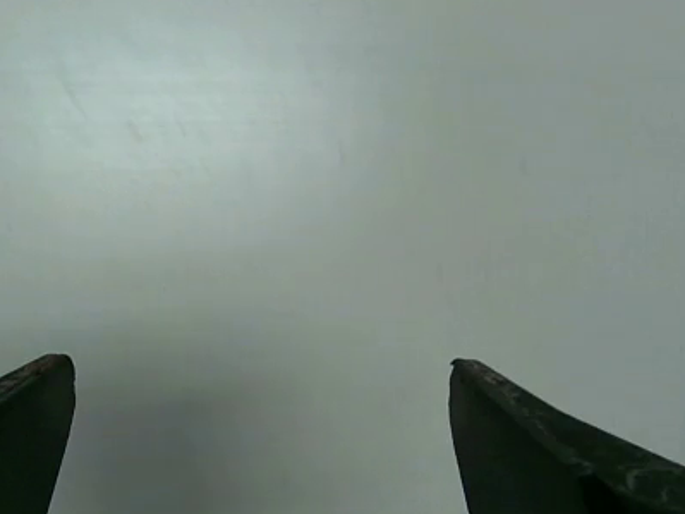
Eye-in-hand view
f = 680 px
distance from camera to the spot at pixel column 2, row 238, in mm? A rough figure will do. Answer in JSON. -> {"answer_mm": 270}
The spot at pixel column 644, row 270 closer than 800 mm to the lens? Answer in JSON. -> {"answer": true}
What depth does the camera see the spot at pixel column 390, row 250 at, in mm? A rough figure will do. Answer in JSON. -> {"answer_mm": 323}
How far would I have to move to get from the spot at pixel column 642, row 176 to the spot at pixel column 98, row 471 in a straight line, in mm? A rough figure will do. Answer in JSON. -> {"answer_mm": 305}
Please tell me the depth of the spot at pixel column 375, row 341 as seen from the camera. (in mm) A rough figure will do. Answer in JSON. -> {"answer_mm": 322}
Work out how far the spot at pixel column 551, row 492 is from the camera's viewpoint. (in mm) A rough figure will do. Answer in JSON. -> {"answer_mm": 93}
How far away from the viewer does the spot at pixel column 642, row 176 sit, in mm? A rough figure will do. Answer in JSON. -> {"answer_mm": 363}
